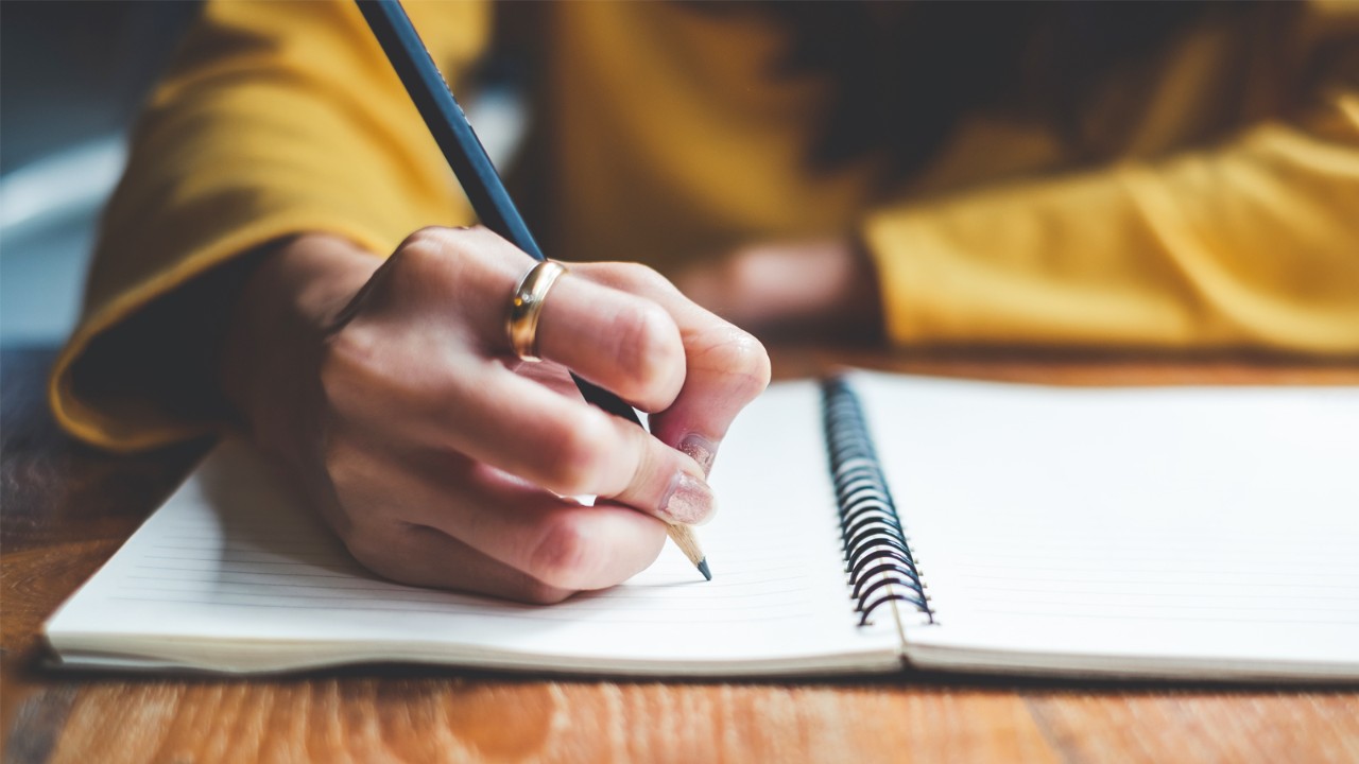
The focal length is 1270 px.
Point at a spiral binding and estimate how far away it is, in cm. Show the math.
Position in the image: (867, 510)
Edges: (832, 380), (930, 622)
Apparent size = √((930 - 832)² + (622 - 380)²) = 261 px
Actual size ≈ 5.6 cm
Distance = focal length × actual size / apparent size = 1270 × 5.6 / 261 = 27.2 cm
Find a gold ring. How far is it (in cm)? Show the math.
Position in the image: (530, 308)
Edges: (517, 356), (544, 260)
Apparent size = √((544 - 517)² + (356 - 260)²) = 100 px
Actual size ≈ 1.8 cm
Distance = focal length × actual size / apparent size = 1270 × 1.8 / 100 = 22.9 cm
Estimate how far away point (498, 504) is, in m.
0.24
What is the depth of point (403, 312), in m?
0.24
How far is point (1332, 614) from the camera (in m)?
0.25
